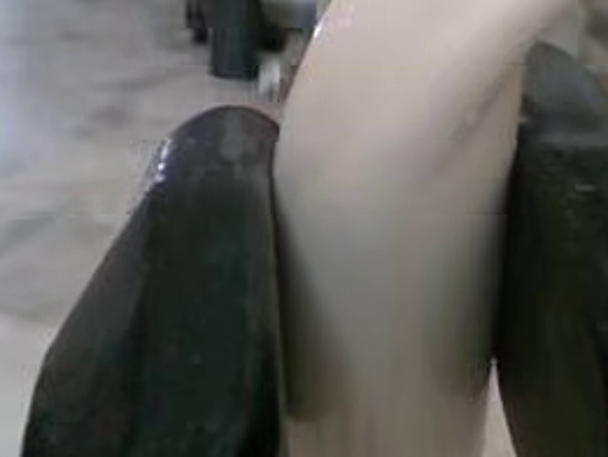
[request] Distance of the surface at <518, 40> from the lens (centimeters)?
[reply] About 6.4 centimeters
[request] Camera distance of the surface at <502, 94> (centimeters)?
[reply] About 7.1 centimeters
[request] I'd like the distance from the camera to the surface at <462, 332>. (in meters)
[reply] About 0.080 meters
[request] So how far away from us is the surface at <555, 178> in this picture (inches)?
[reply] About 2.9 inches
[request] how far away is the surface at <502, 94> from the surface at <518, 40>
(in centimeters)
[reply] About 0.7 centimeters
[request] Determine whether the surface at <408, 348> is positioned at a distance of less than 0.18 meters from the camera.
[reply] Yes
